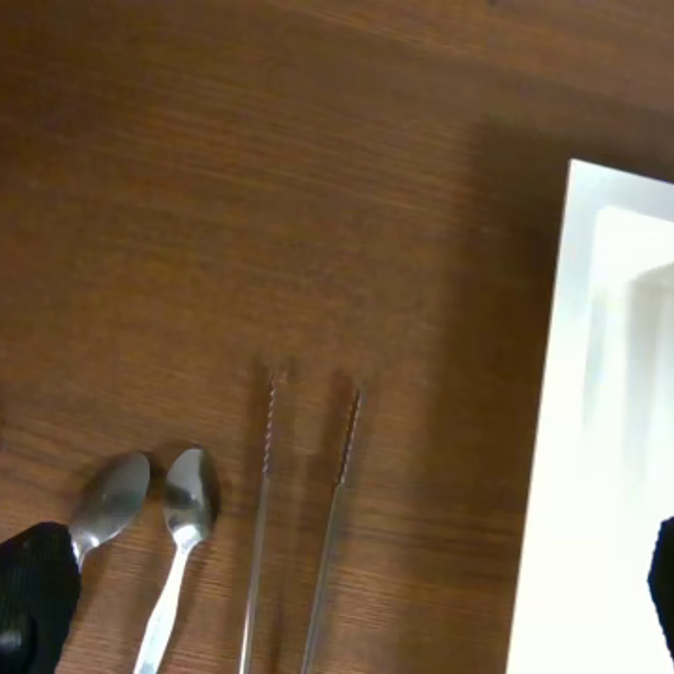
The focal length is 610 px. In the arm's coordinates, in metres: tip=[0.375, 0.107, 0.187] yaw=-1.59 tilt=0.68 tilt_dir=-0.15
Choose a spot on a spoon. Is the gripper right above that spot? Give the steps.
Spoon: at (115, 495)
Spot straight below the gripper: (321, 500)
Error right in the image ≈ -0.092 m
Error up in the image ≈ 0.002 m
Image right, in the arm's axes = (cos(yaw), sin(yaw)) = (cos(-1.59), sin(-1.59)) = (-0.019, -1.000)
Image up, in the arm's axes = (-sin(yaw), cos(yaw)) = (1.000, -0.019)
Move = error right × image right + error up × image up = -0.092 × (-0.019, -1.000) + 0.002 × (1.000, -0.019) = (0.004, 0.092) m
New position = tip + move = (0.375, 0.107) + (0.004, 0.092) = (0.379, 0.199) m
Distance to move = √(0.004² + 0.092²) = 0.092 m
Lined up (within 0.02 m)? 0.092 ≥ 0.02, so no
